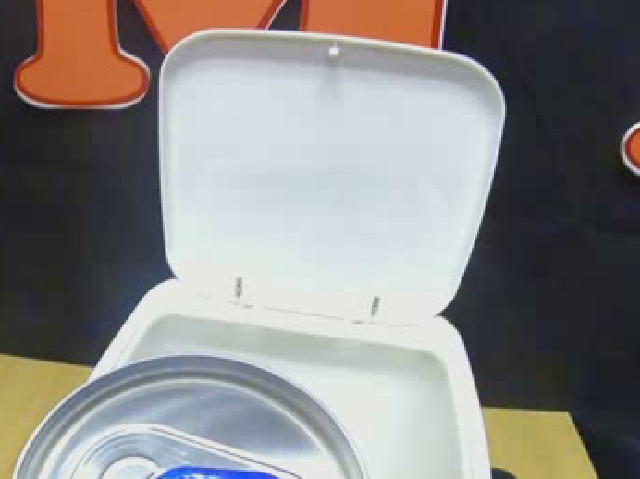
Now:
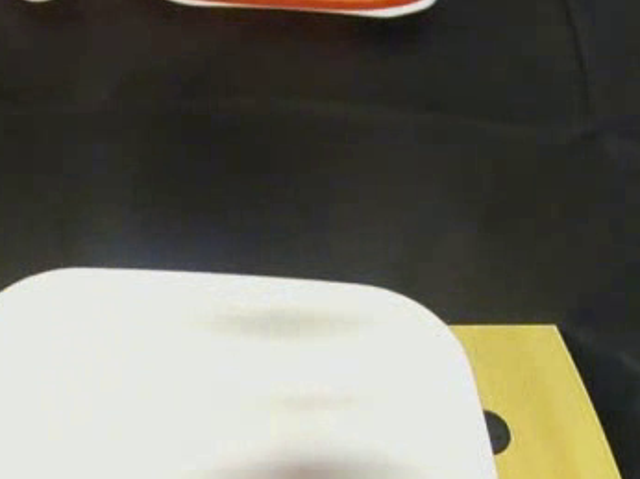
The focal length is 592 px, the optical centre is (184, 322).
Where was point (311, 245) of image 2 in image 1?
hidden
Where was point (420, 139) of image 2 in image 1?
hidden
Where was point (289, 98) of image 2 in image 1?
hidden
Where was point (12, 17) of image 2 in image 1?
hidden
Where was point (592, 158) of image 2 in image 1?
[578, 247]
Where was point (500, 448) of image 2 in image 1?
out of view
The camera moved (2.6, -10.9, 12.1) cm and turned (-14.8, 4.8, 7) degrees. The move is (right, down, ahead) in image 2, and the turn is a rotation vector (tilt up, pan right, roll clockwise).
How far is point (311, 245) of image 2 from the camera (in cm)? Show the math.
Same point in image 1: hidden, so can't triangulate
Depth ≈ 43.5 cm
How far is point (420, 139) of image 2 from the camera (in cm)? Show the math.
Same point in image 1: hidden, so can't triangulate
Depth ≈ 32.4 cm
